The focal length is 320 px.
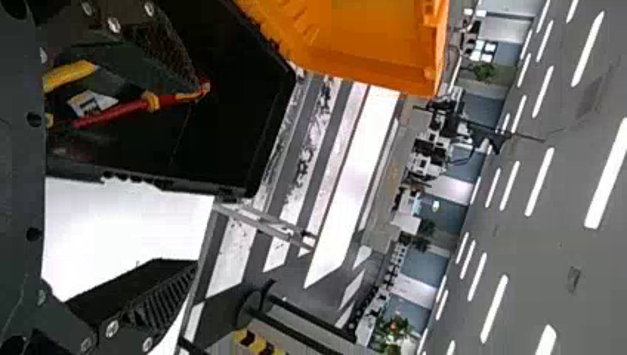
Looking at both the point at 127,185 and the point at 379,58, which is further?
the point at 127,185

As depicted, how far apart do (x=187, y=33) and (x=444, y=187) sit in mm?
14309

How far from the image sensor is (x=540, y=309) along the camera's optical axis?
154.82 inches

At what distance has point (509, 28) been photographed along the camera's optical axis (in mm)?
12157

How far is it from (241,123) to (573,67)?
7.761 meters

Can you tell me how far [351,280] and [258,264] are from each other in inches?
195.65

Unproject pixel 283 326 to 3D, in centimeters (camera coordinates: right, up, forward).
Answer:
(-23.7, -117.2, 249.2)

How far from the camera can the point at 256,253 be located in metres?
2.535

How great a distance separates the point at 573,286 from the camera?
3379mm

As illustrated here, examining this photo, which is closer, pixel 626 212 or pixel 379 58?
pixel 379 58

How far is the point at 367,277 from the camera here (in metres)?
9.777

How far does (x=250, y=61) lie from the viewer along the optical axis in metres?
0.395

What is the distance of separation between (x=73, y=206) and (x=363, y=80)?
0.366m

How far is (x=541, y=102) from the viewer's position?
287.77 inches

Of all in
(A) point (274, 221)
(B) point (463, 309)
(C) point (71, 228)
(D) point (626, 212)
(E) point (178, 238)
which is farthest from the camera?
(B) point (463, 309)

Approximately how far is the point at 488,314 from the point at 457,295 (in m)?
3.845

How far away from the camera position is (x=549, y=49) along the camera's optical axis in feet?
27.630

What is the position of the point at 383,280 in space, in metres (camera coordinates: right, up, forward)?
(2.985, -4.448, 13.635)

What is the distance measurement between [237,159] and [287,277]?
122.50 inches

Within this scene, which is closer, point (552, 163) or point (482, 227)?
point (552, 163)

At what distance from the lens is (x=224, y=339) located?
8.134ft

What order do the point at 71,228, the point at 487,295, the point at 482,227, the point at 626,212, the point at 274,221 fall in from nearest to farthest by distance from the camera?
the point at 71,228 → the point at 274,221 → the point at 626,212 → the point at 487,295 → the point at 482,227

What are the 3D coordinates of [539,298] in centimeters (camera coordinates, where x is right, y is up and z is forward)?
(289.8, -157.2, 408.3)
